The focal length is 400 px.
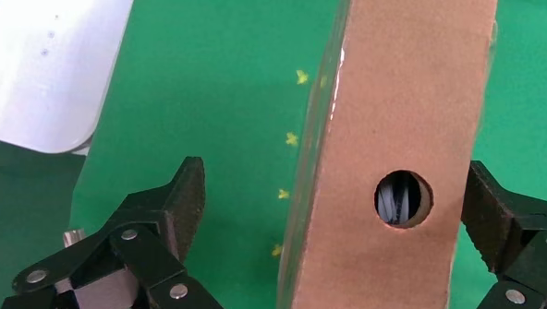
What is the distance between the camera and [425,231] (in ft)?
0.39

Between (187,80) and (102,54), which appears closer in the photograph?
(187,80)

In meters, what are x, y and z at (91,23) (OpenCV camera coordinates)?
(-0.360, -0.262, 0.830)

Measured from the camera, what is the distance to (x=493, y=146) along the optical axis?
1.185ft

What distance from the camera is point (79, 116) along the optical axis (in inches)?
32.59

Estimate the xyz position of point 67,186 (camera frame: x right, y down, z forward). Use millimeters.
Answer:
(-518, 82, 1067)

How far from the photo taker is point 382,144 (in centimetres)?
12.0

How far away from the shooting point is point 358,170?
0.393 ft

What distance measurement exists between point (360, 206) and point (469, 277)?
1.000ft

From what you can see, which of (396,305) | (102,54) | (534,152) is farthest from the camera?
(102,54)

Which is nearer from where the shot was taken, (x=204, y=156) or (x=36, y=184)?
(x=204, y=156)

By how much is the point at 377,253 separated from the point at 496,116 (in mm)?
308

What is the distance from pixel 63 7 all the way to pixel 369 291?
0.91 metres

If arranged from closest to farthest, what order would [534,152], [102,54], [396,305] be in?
[396,305]
[534,152]
[102,54]

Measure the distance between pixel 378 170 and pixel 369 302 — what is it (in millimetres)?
40

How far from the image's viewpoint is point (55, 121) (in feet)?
2.73

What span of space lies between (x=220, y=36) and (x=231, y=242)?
0.20 meters

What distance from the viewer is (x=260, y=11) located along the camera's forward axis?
0.39 meters

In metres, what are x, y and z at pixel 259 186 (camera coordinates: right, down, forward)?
(-0.013, 0.031, 0.385)

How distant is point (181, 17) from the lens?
0.40 m

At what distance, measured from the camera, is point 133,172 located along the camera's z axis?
0.40 meters

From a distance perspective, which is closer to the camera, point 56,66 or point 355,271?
point 355,271

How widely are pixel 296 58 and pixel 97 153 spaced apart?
0.699 ft
